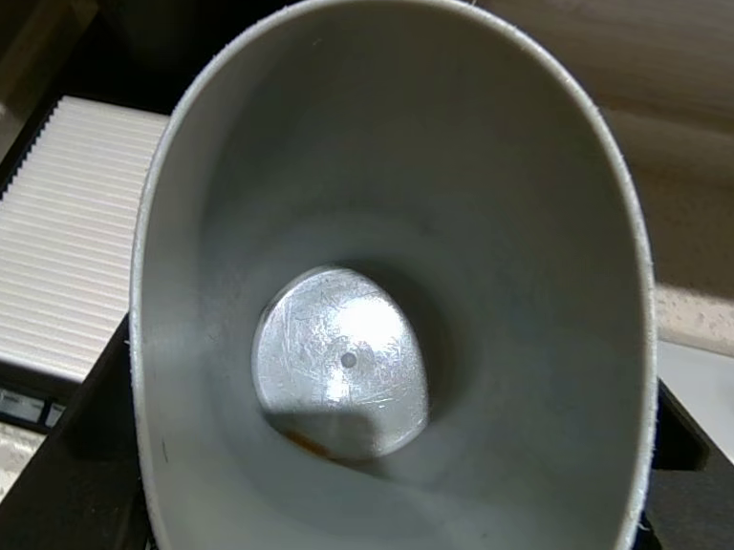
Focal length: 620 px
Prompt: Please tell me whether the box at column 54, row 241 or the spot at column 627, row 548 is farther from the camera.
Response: The box at column 54, row 241 is farther.

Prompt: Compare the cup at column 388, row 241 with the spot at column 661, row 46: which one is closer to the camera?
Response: The closer one is the cup at column 388, row 241.

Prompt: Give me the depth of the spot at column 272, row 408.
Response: Estimated at 6.3 inches.

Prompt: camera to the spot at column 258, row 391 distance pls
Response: Its depth is about 6.3 inches.

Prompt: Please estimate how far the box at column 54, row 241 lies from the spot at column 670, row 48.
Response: Best guess: 12.7 inches.

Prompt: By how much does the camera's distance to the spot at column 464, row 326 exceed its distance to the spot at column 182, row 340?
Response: Just about 2.0 inches.

